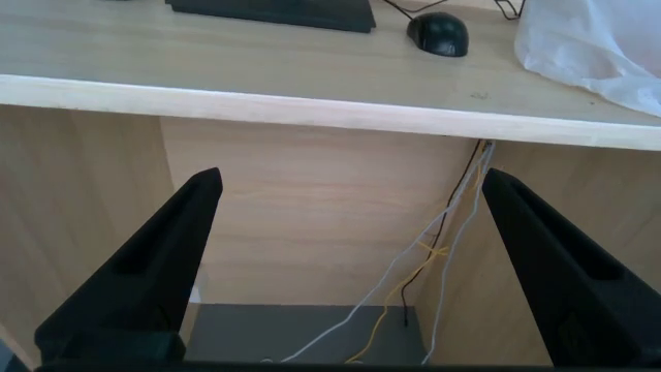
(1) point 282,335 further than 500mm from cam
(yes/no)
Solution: Yes
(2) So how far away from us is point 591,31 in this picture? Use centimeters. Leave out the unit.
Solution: 25.9
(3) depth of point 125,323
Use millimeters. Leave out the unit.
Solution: 69
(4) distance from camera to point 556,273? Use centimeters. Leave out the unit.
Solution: 8.7
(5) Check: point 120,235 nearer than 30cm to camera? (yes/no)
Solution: No
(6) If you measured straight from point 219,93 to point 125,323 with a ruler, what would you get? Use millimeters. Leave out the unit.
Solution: 152
